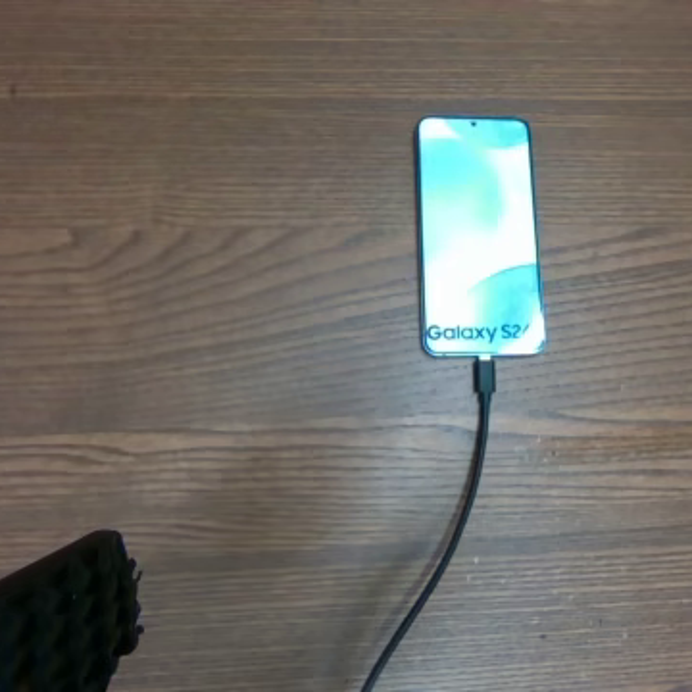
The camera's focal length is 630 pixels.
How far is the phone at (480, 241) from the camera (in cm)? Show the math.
Real span ~ 15.8 cm
Endpoints: (477, 118), (484, 356)
Span in the image = sqrt((484 - 477)**2 + (356 - 118)**2) = 238 px
Distance from the camera = focal length * real span / span in the image = 630 * 15.8 / 238 = 41.8 cm
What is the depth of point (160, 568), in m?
0.342
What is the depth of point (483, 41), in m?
0.432
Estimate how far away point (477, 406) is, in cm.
38.1
